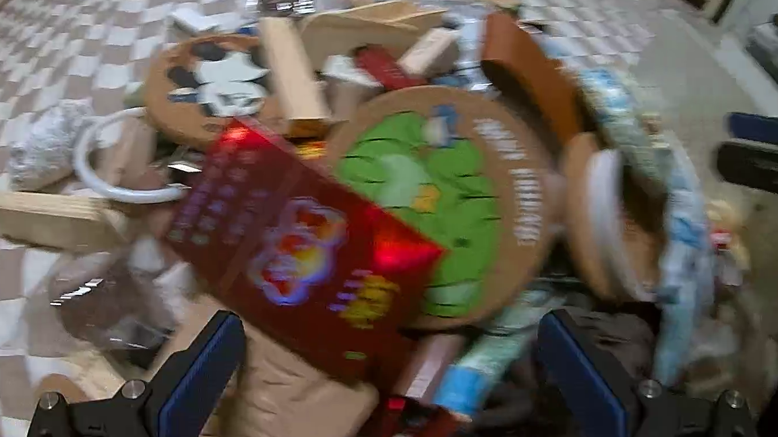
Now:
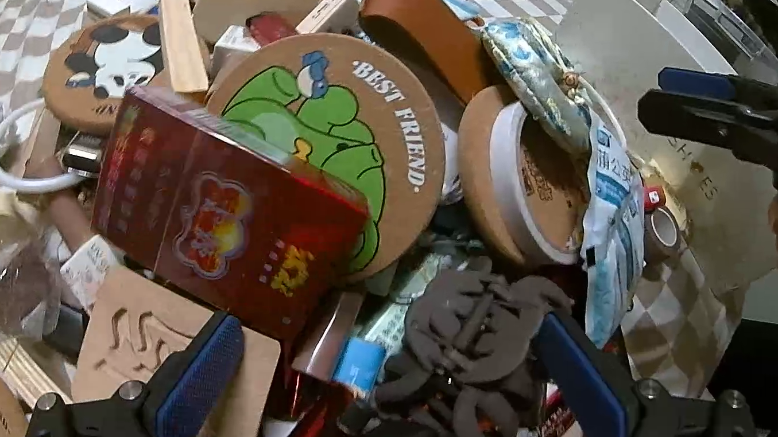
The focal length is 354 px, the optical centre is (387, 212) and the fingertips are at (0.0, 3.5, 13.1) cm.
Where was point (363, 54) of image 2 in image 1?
[488, 110]
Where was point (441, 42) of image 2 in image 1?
[547, 90]
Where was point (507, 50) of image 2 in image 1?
[603, 99]
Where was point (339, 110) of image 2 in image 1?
[464, 162]
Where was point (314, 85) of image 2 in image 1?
[443, 136]
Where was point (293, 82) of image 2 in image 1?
[421, 129]
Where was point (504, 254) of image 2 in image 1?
[600, 293]
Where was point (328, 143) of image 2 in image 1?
[453, 192]
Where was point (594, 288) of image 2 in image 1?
[668, 324]
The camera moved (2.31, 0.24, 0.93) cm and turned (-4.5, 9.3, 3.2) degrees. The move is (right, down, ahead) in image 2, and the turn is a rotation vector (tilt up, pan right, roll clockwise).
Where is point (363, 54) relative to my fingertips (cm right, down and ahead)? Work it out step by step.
In image 1: (488, 110)
Lens distortion: too large to triangulate
Depth ~ 11.7 cm
Right of the camera ~ -0.9 cm
Down from the camera ~ -5.6 cm
From the fingertips = (right, down, depth) - fingertips = (-0.9, -5.6, 11.7) - (0.0, 3.5, 13.1) = (-0.9, -9.1, -1.4) cm
Would the fingertips close on that exact spot? no
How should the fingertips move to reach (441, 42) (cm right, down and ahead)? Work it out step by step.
In image 1: (547, 90)
Lens distortion: too large to triangulate
Depth ~ 14.6 cm
Right of the camera ~ 2.5 cm
Down from the camera ~ -7.7 cm
From the fingertips = (right, down, depth) - fingertips = (2.5, -7.7, 14.6) - (0.0, 3.5, 13.1) = (2.5, -11.2, 1.5) cm
Would the fingertips close on that exact spot? no
